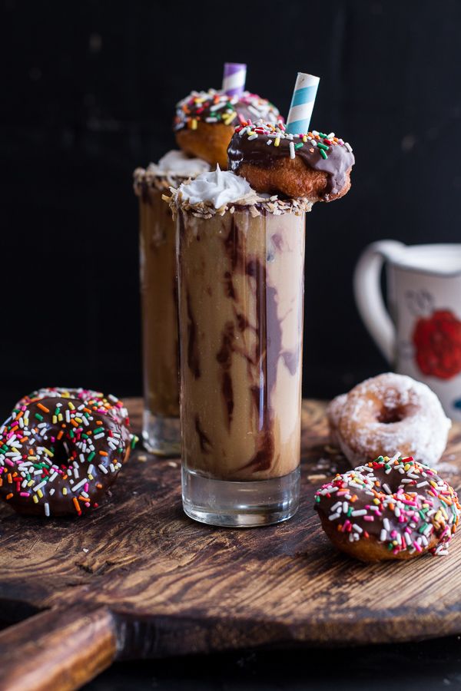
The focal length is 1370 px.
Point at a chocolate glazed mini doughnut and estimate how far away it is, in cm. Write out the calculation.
Position in the image: (290, 161)
Opposite edges: (229, 147), (349, 175)
Size in the image = sqrt((349 - 229)**2 + (175 - 147)**2) = 123 px
Actual size ~ 4.6 cm
Distance from the camera = focal length * actual size / size in the image = 1370 * 4.6 / 123 = 51.2 cm
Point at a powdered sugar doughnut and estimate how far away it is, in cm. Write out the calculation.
Position in the image: (389, 420)
Opposite edges: (328, 415), (449, 424)
Size in the image = sqrt((449 - 328)**2 + (424 - 415)**2) = 121 px
Actual size ~ 5.3 cm
Distance from the camera = focal length * actual size / size in the image = 1370 * 5.3 / 121 = 60.0 cm
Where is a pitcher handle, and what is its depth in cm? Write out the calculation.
Position in the image: (375, 295)
Opposite edges: (373, 243), (389, 362)
Size in the image = sqrt((389 - 373)**2 + (362 - 243)**2) = 120 px
Actual size ~ 6.5 cm
Distance from the camera = focal length * actual size / size in the image = 1370 * 6.5 / 120 = 74.2 cm
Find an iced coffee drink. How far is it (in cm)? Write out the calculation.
Position in the image: (238, 350)
Opposite edges: (232, 175), (244, 522)
Size in the image = sqrt((244 - 232)**2 + (522 - 175)**2) = 347 px
Actual size ~ 13.4 cm
Distance from the camera = focal length * actual size / size in the image = 1370 * 13.4 / 347 = 52.9 cm
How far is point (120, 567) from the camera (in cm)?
49.9
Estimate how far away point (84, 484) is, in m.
0.54
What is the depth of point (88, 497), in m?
0.54
